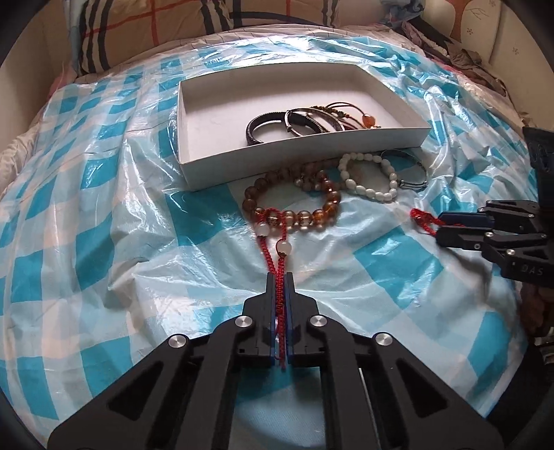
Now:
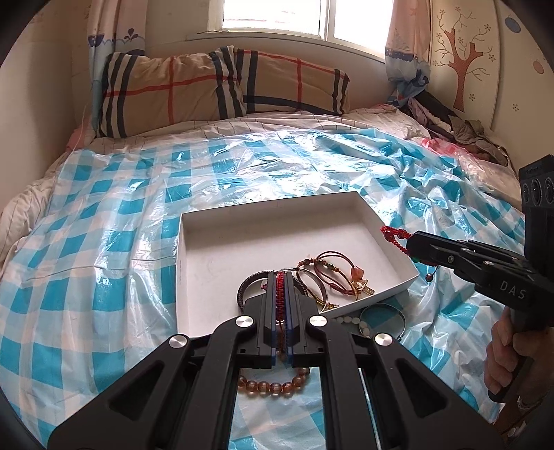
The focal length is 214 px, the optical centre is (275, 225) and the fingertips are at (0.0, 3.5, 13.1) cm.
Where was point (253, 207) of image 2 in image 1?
[254, 71]
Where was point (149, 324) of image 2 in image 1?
[144, 179]
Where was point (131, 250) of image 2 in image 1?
[125, 129]
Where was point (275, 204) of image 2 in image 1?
[277, 67]
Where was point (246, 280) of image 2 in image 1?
[254, 119]
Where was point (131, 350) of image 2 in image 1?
[120, 207]
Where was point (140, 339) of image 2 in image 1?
[132, 193]
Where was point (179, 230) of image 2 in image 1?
[178, 99]
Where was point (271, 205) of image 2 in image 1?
[273, 69]
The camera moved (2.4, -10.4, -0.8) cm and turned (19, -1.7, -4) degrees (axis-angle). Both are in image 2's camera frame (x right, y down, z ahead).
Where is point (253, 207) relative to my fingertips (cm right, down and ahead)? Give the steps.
In image 1: (254, 71)
Lens distortion: too large to triangulate
Depth: about 31.5 cm
Right of the camera = (x - centre x) * depth / focal length = (253 - 275) * 31.5 / 214 = -3.2 cm
Down from the camera = (y - centre y) * depth / focal length = (207 - 225) * 31.5 / 214 = -2.6 cm
Offset = (right, down, depth) - fingertips = (-3.2, -2.6, 31.5) - (0.0, 3.5, 13.1) = (-3.2, -6.1, 18.4) cm
Between the fingers? no
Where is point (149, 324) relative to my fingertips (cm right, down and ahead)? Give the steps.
In image 1: (144, 179)
Lens distortion: too large to triangulate
Depth: about 18.9 cm
Right of the camera: about -14.0 cm
Down from the camera: about 11.0 cm
Offset = (right, down, depth) - fingertips = (-14.0, 11.0, 18.9) - (0.0, 3.5, 13.1) = (-14.0, 7.5, 5.8) cm
Between the fingers? no
